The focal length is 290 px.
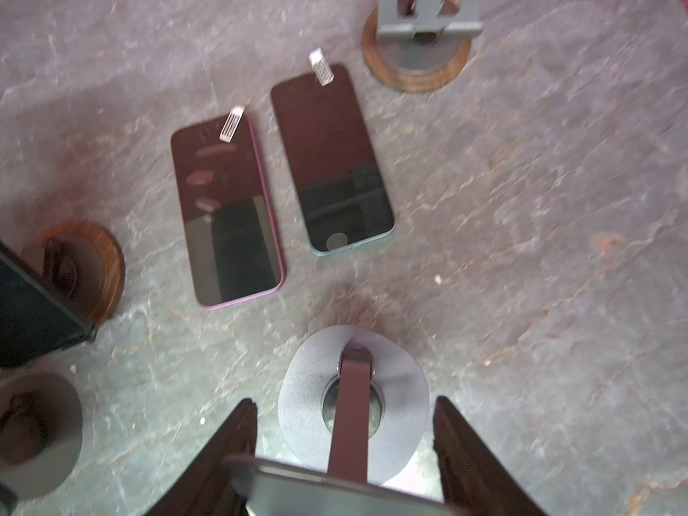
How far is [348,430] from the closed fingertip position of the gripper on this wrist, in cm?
3.5

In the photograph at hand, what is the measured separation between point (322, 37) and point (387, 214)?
6.73 inches

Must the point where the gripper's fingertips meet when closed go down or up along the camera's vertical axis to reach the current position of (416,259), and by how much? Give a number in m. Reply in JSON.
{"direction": "up", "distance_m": 0.048}

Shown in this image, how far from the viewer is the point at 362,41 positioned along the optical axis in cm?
25.3

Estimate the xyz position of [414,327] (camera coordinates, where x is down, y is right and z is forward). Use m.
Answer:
(0.049, 0.053, 0.221)

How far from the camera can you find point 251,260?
0.744 feet

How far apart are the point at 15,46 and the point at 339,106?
0.332 meters

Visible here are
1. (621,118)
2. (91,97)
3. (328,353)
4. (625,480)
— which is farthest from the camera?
(91,97)

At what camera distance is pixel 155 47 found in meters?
0.269

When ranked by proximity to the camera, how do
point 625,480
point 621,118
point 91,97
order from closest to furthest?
1. point 625,480
2. point 621,118
3. point 91,97

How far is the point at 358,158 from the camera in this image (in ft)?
0.764

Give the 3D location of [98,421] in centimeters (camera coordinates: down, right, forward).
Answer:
(11.6, -18.7, 22.1)

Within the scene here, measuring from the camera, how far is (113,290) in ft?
0.754

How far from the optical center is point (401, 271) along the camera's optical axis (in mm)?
227

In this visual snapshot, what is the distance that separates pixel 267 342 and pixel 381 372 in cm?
10.0

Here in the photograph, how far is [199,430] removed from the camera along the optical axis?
0.217 meters

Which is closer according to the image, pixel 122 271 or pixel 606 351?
pixel 606 351

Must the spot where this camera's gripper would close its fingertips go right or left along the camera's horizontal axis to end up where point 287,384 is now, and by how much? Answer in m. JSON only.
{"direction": "left", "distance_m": 0.030}

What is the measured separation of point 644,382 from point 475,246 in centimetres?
14.3

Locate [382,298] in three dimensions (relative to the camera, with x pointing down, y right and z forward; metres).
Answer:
(0.029, 0.029, 0.225)

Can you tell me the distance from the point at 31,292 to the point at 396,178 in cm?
25.5

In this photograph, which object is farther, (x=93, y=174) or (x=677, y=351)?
(x=93, y=174)

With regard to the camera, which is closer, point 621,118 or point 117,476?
point 117,476

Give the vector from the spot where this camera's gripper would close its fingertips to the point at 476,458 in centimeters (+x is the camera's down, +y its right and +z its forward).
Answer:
(-0.5, 3.3, -2.7)

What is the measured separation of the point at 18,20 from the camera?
281 millimetres

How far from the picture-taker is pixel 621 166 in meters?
0.231

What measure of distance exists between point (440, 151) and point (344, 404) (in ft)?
0.644
